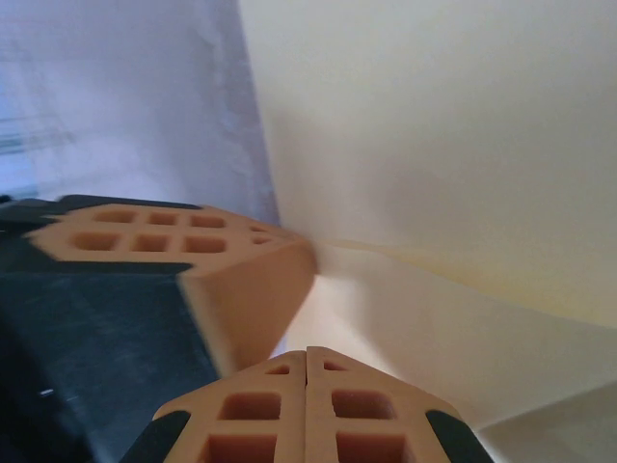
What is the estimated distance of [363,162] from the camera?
0.085 metres

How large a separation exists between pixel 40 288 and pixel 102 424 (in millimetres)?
35

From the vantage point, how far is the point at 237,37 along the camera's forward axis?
104mm

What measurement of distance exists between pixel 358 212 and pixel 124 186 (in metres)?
0.177

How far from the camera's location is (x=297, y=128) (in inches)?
3.84

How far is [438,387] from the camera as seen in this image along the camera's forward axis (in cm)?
9.0

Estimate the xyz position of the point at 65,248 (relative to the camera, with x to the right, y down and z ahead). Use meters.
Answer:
(-0.050, 0.004, 0.079)

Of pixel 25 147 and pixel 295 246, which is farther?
pixel 25 147

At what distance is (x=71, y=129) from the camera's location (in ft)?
0.896

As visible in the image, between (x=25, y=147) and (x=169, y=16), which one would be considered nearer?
(x=169, y=16)

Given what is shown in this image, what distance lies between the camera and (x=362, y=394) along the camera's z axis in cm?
7.2

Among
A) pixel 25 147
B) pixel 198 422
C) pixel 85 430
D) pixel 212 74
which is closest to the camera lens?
pixel 198 422

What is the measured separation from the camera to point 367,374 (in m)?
0.076

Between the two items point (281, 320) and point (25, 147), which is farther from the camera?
point (25, 147)

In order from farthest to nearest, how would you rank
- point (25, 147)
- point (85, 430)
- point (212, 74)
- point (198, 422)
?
point (25, 147)
point (212, 74)
point (85, 430)
point (198, 422)

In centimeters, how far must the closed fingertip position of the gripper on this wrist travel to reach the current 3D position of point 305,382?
2.1

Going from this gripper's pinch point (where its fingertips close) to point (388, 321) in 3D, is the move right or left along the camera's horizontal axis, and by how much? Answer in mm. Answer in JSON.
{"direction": "right", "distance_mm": 20}

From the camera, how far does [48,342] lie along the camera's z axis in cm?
7.3

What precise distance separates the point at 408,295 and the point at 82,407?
0.075 meters

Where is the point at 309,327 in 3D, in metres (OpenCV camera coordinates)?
(0.001, 0.032, 0.122)

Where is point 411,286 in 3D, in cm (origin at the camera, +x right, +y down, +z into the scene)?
(2.4, 1.3, 8.6)

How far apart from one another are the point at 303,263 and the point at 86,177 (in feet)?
0.823

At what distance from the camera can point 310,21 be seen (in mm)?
84

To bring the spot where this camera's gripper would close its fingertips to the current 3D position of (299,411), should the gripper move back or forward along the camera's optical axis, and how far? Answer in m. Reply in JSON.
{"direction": "back", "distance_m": 0.030}

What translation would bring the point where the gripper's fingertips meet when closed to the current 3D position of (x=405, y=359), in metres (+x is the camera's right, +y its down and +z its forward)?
(0.024, -0.001, 0.001)

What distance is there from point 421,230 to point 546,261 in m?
0.023
